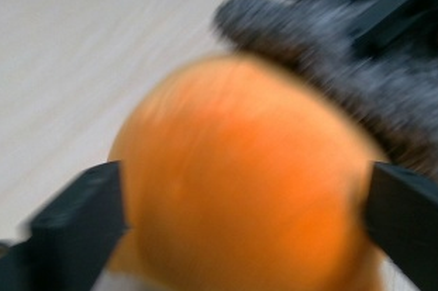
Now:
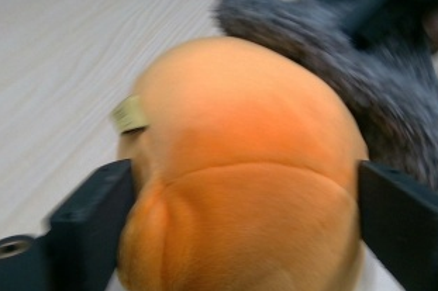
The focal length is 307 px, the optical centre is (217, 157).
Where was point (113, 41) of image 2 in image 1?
[119, 26]
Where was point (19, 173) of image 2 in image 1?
[12, 151]
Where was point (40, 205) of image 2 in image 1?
[32, 187]
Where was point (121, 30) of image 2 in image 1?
[129, 16]
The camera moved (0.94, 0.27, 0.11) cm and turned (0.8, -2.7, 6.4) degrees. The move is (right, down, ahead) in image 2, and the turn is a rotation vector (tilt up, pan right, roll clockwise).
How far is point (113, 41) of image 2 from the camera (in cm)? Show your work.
Same point in image 1: (119, 26)
Lens distortion: small
Corrected for the turn = (119, 26) rotated by (-0.8, 2.7, -6.4) degrees = (122, 44)
Shift in x = 122 − 113 = 9 px, too small to triangulate
Estimated depth ≈ 34.1 cm
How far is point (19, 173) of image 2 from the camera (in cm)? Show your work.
Same point in image 1: (12, 151)
Lens distortion: small
Corrected for the turn = (12, 151) rotated by (-0.8, 2.7, -6.4) degrees = (33, 177)
Shift in x = 33 − 19 = 14 px
Pixels from centre = 33 − 217 = -184 px
Depth = (focal length × move right − pixels from centre × move ahead) / shift = (307 × 0.94 − (-184) × 0.11) / 14 = (288.58 − (-20.24)) / 14 = 308.82 / 14 = 22.1 cm
